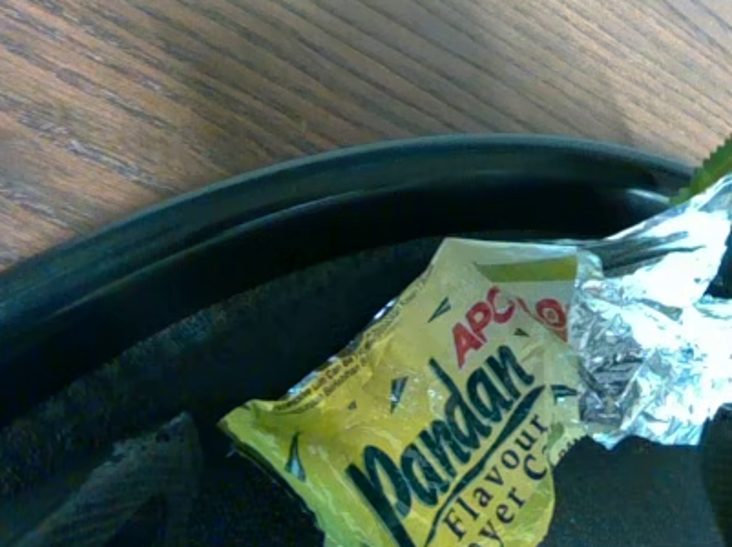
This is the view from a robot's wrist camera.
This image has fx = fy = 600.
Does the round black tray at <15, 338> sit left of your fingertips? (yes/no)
Yes.
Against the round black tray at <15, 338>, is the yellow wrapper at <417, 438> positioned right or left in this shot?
right
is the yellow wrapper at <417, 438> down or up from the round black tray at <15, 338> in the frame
down
